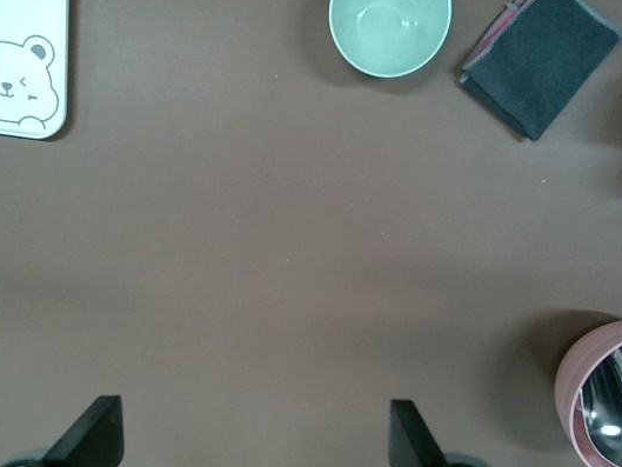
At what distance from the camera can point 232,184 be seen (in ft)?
1.746

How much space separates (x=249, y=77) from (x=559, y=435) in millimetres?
608

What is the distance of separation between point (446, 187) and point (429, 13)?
18.8 centimetres

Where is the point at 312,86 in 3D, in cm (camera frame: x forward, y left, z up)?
(51.4, -0.1, 16.5)

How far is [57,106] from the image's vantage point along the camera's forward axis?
50.3 cm

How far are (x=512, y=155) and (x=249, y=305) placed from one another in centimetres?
35.8

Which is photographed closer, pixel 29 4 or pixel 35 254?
pixel 29 4

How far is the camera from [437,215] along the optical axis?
0.549m

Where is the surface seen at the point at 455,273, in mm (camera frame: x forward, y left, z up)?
(564, -176, -49)

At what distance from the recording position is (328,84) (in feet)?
1.687

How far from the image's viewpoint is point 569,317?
0.580 meters

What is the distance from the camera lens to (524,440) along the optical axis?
613 mm

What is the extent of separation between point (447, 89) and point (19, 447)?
71.6 centimetres

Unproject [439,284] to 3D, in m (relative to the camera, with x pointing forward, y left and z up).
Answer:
(0.566, -0.157, -0.062)

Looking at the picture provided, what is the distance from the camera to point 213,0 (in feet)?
1.615

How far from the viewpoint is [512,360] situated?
589mm

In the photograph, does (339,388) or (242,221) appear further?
(339,388)

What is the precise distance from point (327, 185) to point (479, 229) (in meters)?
0.190

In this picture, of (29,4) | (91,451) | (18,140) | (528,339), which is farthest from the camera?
(528,339)

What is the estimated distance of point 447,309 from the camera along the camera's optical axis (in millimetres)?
573

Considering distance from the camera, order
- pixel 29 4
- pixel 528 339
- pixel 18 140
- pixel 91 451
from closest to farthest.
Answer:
pixel 91 451, pixel 29 4, pixel 18 140, pixel 528 339

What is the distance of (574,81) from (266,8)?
347 mm

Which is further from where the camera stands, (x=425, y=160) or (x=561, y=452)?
(x=561, y=452)
